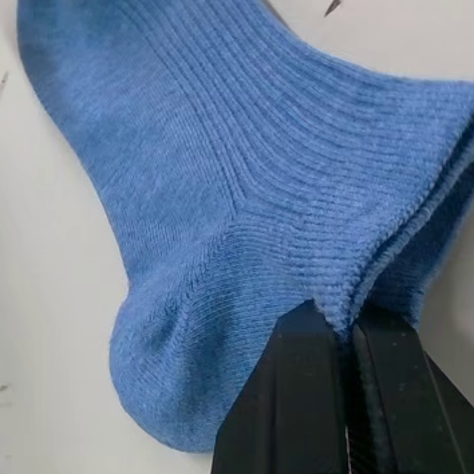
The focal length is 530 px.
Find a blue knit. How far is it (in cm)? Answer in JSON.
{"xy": [271, 174], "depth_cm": 12.1}
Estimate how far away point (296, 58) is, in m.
0.13
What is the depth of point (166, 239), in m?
0.14
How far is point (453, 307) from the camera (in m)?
0.10
